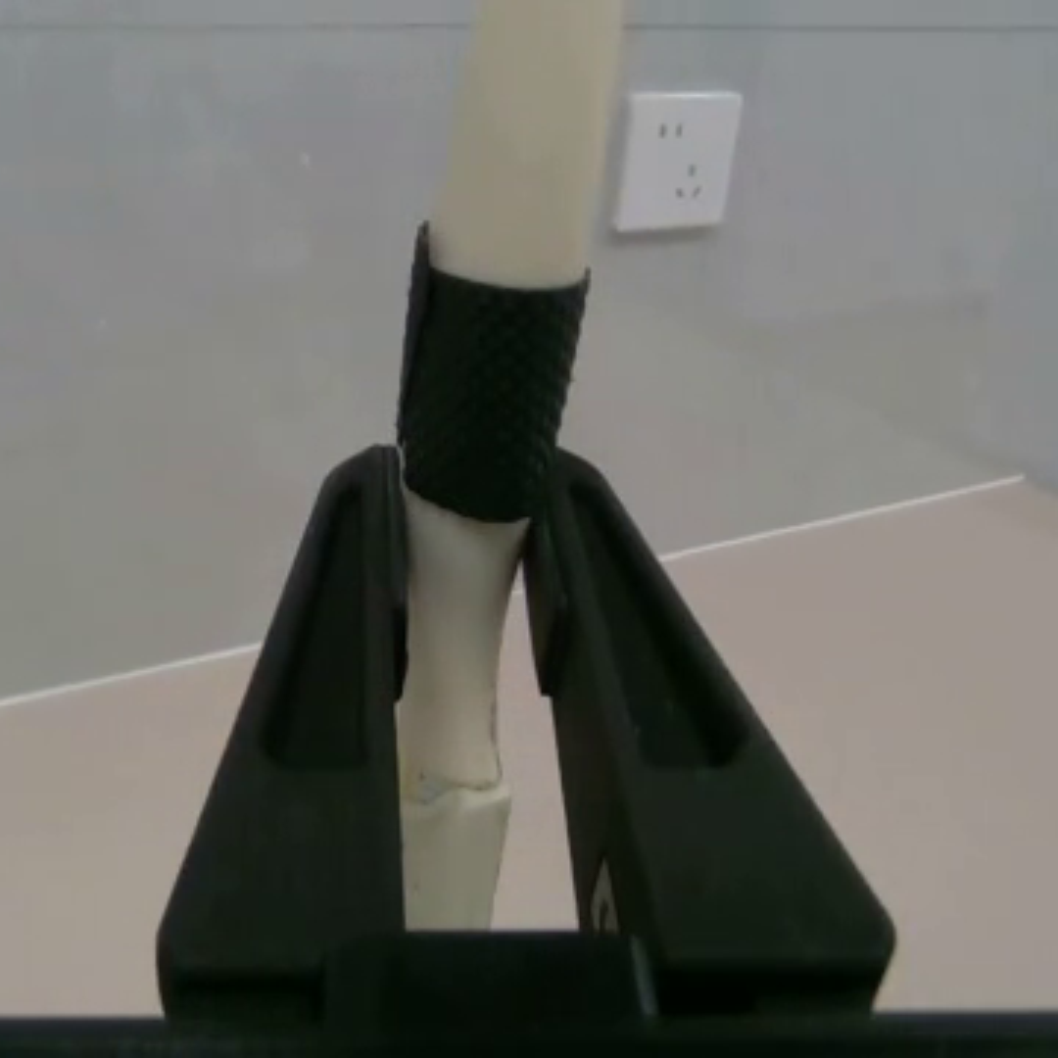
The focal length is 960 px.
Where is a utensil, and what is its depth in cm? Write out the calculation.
Position in the image: (506, 383)
Edges: (402, 448), (544, 468)
Apparent size = √((544 - 402)² + (468 - 448)²) = 143 px
True size ≈ 1.6 cm
Depth = focal length · true size / apparent size = 960 · 1.6 / 143 = 10.7 cm
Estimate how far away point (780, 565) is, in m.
0.60
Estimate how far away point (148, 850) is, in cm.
42.3
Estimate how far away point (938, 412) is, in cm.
62.4
